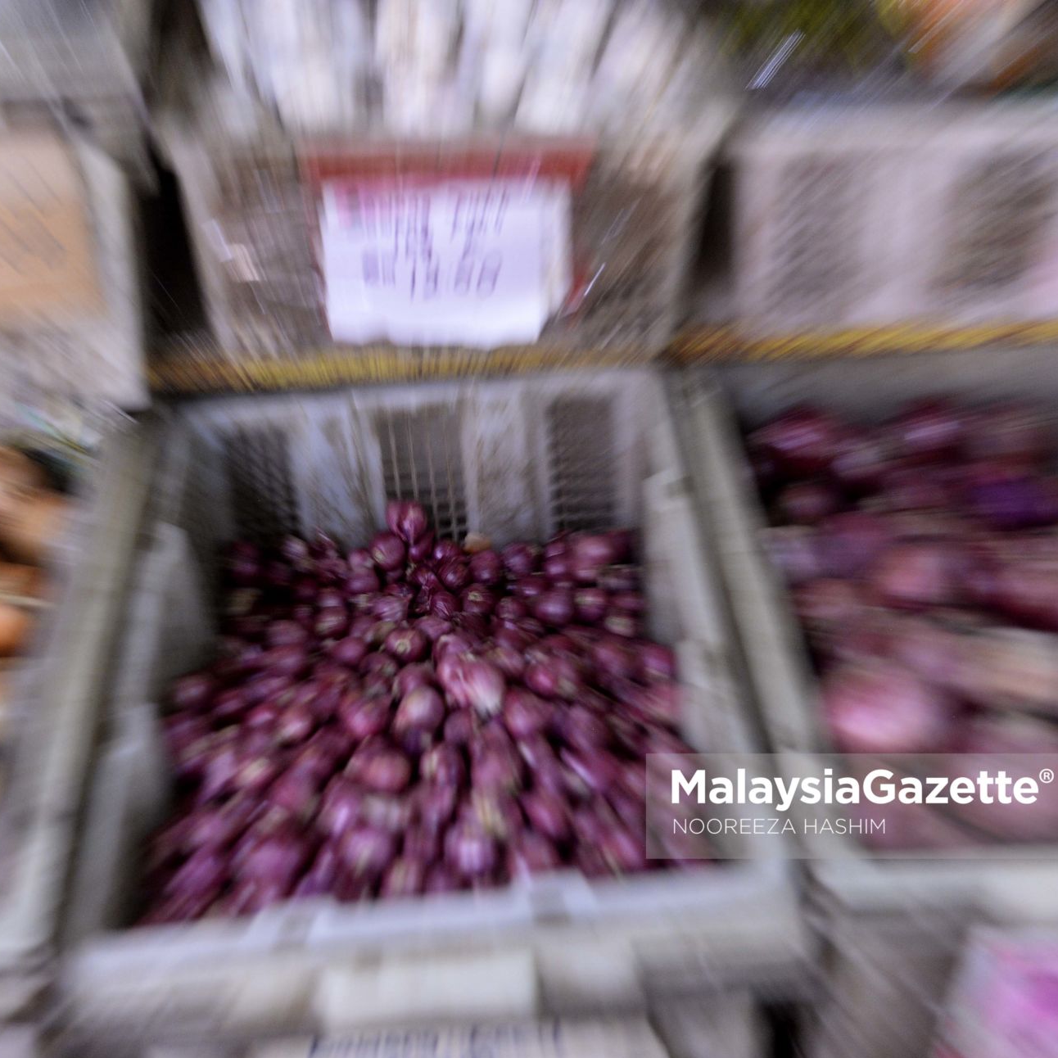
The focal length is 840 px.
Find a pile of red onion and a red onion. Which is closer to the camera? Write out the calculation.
Pile of red onion: at (413, 721), depth ≈ 58.3 cm
Red onion: at (883, 710), depth ≈ 47.7 cm
Depths: 47.7 < 58.3
Closer to the camera: red onion
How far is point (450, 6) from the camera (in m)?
0.462
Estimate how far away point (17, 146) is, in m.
0.479
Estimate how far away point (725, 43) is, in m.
0.490
